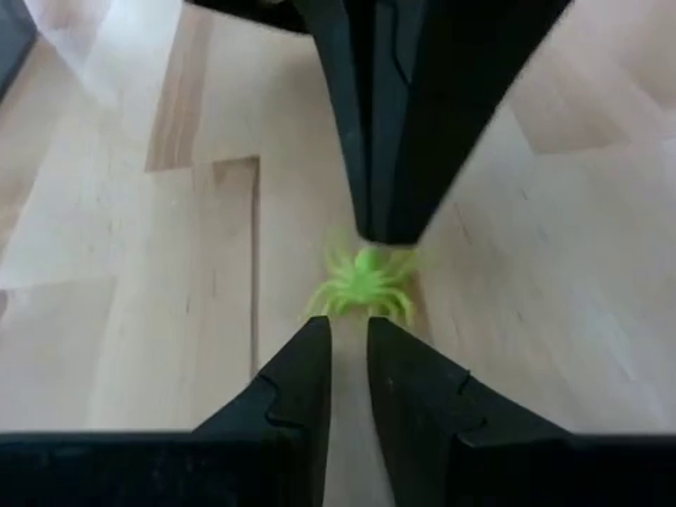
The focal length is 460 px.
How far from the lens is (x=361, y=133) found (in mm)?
104

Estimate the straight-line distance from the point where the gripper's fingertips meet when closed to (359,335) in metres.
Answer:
0.005

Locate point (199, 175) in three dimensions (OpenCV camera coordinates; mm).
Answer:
(-48, -27, 155)

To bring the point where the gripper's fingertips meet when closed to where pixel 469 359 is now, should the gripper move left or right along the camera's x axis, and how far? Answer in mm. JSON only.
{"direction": "right", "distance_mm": 28}

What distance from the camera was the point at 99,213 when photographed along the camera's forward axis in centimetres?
15.0

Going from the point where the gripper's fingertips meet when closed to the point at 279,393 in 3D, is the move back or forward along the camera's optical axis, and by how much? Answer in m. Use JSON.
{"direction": "back", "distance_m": 0.042}

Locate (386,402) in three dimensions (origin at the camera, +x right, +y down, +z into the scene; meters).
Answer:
(0.009, 0.029, 0.088)

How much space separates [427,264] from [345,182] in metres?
0.039

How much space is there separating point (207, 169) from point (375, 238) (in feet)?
0.248

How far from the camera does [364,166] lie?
0.345ft

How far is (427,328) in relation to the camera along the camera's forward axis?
4.48 inches

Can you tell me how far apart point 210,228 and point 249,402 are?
3.37 inches

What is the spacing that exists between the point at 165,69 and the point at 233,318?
13.6cm

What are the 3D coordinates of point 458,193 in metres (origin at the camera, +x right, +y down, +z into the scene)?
(0.036, -0.018, 0.139)

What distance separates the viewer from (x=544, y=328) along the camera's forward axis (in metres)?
0.111

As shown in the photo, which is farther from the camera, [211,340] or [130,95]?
[130,95]

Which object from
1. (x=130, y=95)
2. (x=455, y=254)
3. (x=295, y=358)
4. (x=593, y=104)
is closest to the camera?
(x=295, y=358)

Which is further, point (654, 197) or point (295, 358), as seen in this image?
point (654, 197)

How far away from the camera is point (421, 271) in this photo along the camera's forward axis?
12.4 cm

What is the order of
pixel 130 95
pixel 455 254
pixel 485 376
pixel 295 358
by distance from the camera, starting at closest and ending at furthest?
pixel 295 358 < pixel 485 376 < pixel 455 254 < pixel 130 95

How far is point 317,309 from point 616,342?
7.0 centimetres

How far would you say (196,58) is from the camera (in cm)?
20.1

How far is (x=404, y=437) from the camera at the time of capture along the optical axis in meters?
0.078

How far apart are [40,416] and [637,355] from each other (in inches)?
5.63

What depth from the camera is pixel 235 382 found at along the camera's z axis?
11.0 centimetres

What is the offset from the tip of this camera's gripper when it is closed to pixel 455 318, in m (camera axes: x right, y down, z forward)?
(0.026, -0.004, 0.005)
